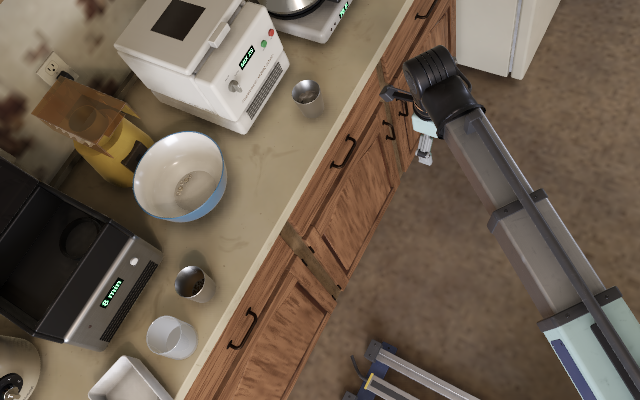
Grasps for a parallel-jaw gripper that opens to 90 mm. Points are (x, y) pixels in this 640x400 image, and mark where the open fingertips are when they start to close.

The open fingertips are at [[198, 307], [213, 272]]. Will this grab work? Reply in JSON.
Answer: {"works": true}

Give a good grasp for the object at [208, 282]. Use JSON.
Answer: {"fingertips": [[198, 305], [215, 277]]}

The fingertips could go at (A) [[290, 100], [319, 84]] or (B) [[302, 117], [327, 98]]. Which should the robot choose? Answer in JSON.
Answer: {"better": "B", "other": "misses"}

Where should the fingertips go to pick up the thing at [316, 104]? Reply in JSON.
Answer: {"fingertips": [[298, 113], [325, 100]]}

